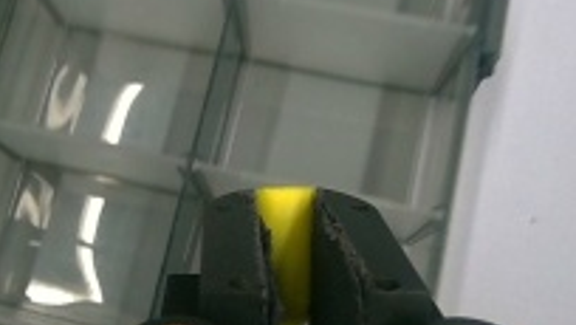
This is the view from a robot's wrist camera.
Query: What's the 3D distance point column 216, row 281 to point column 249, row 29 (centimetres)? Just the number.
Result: 12.2
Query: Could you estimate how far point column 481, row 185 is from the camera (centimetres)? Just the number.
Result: 19.7
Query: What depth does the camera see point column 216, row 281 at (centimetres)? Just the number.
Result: 7.3
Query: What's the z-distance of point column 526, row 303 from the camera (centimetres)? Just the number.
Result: 18.9
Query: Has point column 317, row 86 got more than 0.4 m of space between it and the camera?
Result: Nope
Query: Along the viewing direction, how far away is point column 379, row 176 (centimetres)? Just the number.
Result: 19.6
